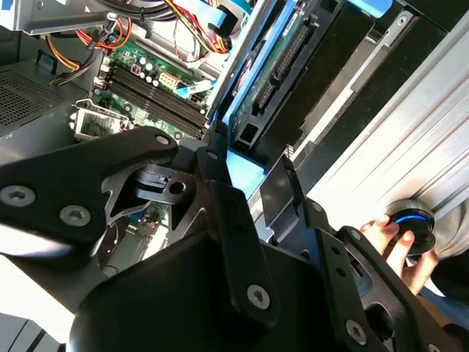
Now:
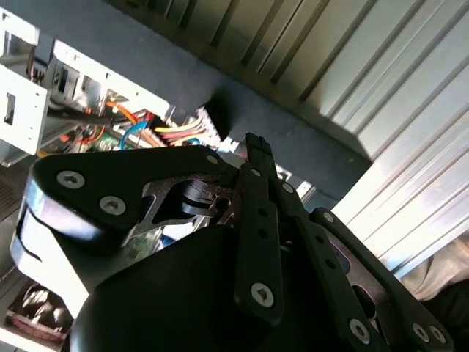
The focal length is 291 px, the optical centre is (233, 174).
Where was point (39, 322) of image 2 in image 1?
hidden
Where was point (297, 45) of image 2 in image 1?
out of view
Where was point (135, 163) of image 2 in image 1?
on the gripper
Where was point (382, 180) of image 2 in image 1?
[439, 92]
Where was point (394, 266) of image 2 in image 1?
[442, 198]
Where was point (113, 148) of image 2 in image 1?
[139, 61]
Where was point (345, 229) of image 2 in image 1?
on the gripper
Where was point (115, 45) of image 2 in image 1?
out of view
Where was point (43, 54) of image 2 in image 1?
out of view
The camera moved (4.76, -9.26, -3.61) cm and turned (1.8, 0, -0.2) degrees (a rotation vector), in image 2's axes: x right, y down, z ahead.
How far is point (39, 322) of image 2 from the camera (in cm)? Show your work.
Same point in image 1: hidden, so can't triangulate
Depth by eye ≈ 37.4 cm
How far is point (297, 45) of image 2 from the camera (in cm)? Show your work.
Same point in image 1: out of view, so can't triangulate
Depth by eye ≈ 31.4 cm
